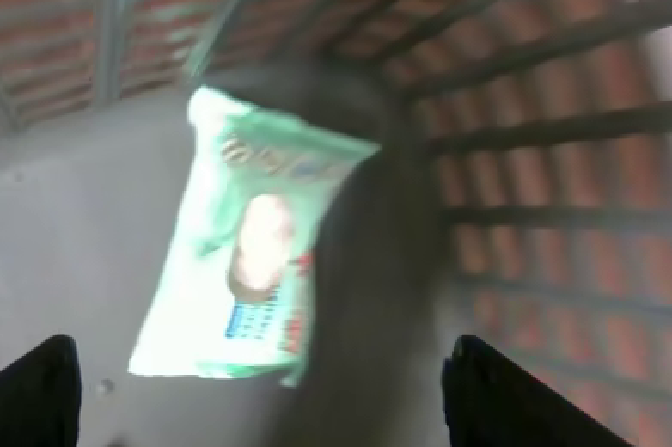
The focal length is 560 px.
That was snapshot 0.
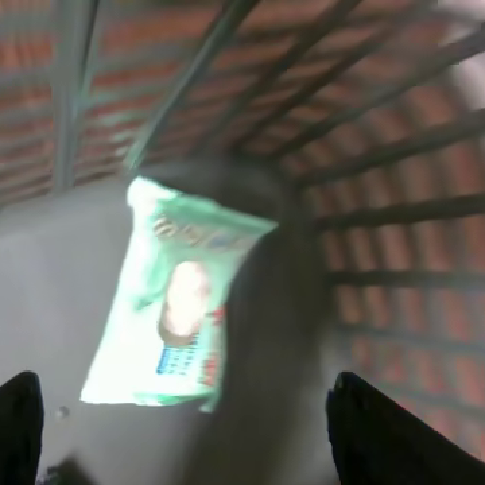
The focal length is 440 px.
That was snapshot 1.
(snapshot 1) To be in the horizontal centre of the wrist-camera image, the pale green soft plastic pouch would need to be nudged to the right.
